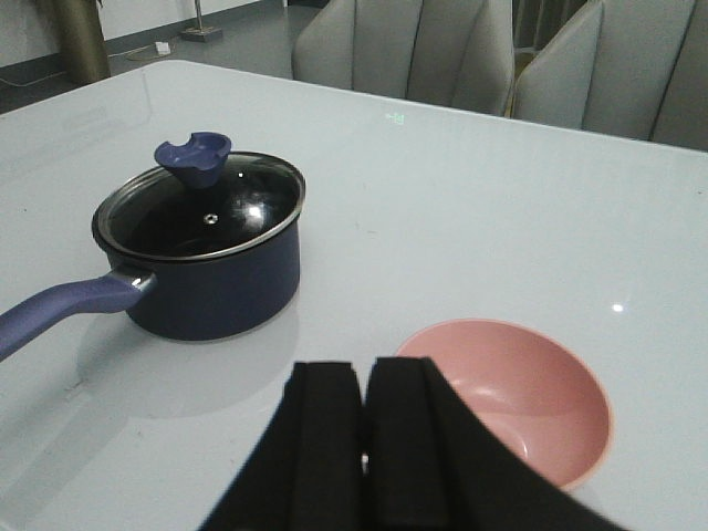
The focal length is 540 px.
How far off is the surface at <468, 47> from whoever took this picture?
111.4 cm
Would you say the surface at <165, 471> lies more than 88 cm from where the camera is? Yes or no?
No
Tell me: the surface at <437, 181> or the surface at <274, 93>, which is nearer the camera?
The surface at <437, 181>
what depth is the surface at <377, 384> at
10.6 cm
